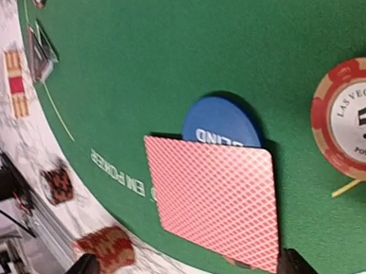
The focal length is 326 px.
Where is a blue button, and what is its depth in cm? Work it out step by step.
Location: (220, 122)
Opposite edges: (221, 144), (226, 99)
Size in the image = sqrt((226 - 221)**2 + (144 - 99)**2) = 45 px
True size ~ 2.1 cm
Distance = focal length * true size / size in the image = 326 * 2.1 / 45 = 15.2 cm
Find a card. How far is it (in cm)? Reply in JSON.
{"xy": [218, 197], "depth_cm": 15.8}
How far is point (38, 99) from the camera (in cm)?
34.8
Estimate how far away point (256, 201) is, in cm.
14.0
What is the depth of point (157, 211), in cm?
20.6
